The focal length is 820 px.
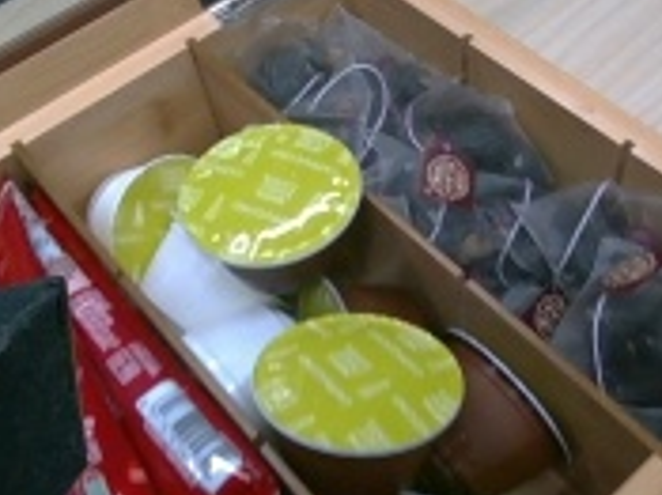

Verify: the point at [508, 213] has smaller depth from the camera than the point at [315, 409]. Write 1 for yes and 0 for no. 0
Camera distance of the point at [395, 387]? 8.0 in
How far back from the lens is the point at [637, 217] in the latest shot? 9.6 in
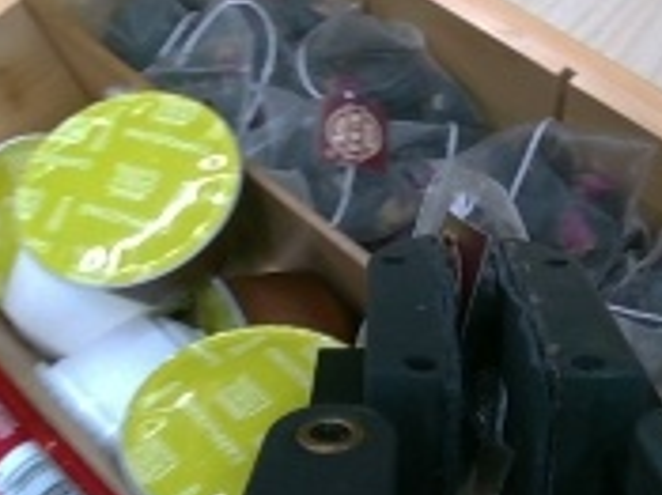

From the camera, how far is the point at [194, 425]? 6.5 in
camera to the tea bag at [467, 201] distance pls 5.6 in
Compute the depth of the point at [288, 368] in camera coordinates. 6.9 in
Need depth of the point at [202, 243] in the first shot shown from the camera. 9.2 in
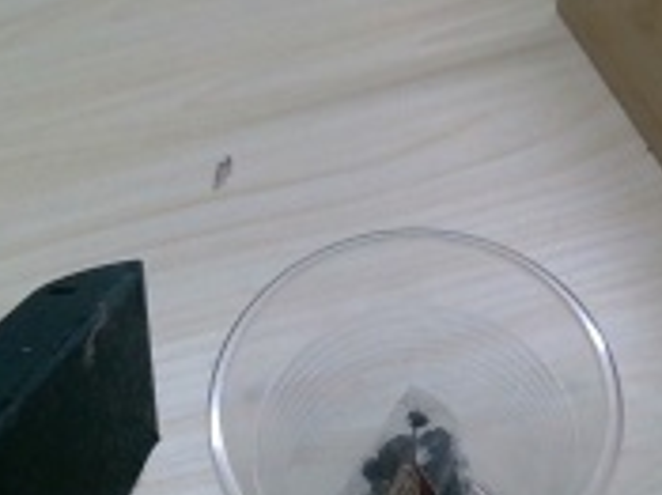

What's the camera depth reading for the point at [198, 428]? 9.5 in
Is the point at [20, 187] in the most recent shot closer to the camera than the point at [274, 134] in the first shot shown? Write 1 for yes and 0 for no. 0
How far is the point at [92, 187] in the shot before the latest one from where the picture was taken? 7.6 in
